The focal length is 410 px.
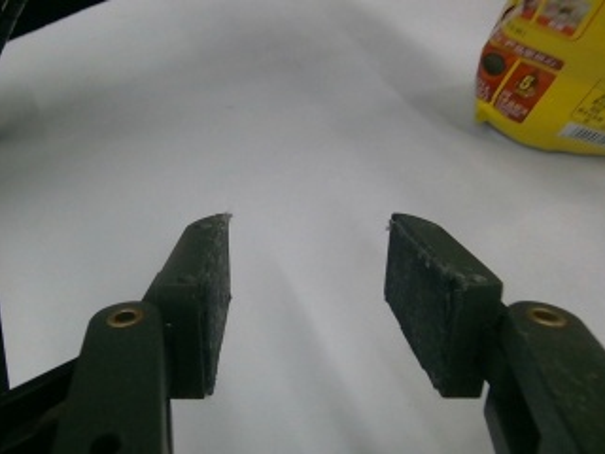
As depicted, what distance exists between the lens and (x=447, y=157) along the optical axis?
0.723 ft

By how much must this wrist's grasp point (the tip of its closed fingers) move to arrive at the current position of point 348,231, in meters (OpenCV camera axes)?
(0.021, -0.004, 0.090)

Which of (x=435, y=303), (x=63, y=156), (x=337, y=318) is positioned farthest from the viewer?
(x=63, y=156)

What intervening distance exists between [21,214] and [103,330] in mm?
217

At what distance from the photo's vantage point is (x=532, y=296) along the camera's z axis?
178 millimetres

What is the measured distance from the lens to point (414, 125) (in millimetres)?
235

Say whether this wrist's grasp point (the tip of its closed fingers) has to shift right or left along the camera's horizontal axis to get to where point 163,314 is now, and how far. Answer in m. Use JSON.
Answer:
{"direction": "left", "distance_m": 0.026}

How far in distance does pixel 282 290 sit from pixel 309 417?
2.16 inches

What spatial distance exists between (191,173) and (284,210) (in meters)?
0.06

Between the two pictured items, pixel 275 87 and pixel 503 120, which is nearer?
pixel 503 120

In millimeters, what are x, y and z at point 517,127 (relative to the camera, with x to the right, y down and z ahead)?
(103, -48, 205)

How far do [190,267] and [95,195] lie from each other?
18.8 centimetres

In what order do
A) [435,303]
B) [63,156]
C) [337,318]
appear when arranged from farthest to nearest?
[63,156], [337,318], [435,303]

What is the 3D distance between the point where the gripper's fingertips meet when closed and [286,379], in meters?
0.08

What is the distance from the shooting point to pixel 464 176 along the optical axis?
0.21m

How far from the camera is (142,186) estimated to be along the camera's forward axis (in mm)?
232

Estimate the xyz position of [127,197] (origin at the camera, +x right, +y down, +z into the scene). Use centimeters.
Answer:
(-10.0, -1.7, 22.9)

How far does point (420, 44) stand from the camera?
0.879 feet

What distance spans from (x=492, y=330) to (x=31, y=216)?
9.77 inches

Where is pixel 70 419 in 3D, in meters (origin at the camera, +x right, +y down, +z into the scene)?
(-0.028, 0.023, 0.047)

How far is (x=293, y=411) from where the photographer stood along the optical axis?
16.4 centimetres

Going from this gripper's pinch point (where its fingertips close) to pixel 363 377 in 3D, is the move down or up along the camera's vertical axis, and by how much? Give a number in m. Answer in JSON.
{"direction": "down", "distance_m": 0.054}

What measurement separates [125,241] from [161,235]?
0.02 m

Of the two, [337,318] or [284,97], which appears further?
[284,97]

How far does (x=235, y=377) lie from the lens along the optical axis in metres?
0.17

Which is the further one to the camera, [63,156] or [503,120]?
[63,156]

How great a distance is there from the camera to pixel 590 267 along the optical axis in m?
0.18
